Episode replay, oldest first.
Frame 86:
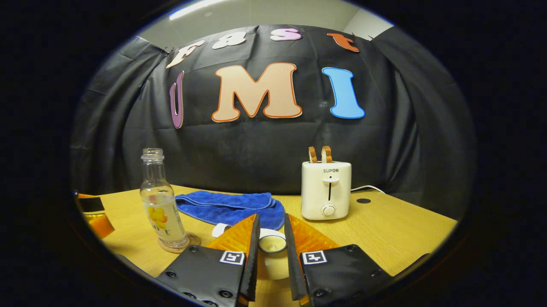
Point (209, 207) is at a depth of 36.7 cm.
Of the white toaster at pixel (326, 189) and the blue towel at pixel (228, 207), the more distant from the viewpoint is the blue towel.
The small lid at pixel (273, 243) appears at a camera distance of 10.1 cm.
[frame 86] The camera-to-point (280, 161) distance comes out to 55.7 cm.
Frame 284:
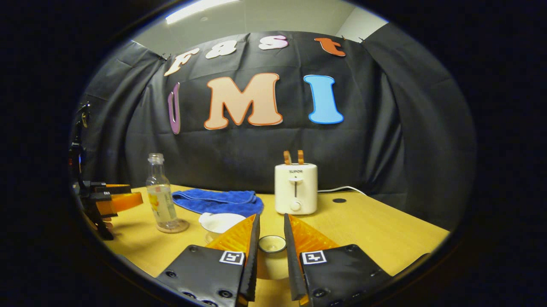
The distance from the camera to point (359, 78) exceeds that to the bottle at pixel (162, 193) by 33.0 cm.
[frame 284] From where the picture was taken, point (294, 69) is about 59.0 cm away.
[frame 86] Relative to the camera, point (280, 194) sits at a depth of 59.3 cm.
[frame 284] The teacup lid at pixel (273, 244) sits 10.5 cm from the camera.
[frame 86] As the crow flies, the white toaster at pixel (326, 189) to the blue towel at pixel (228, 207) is 29.0 cm.
